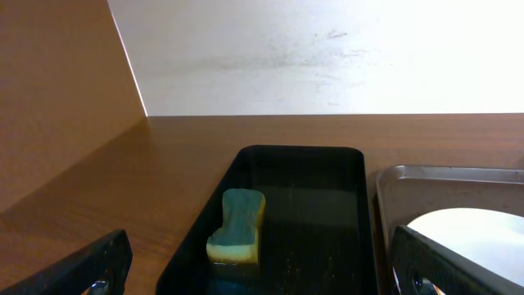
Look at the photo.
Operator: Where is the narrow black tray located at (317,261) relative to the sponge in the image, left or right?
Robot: Right.
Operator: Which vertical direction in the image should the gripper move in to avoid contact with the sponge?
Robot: Up.
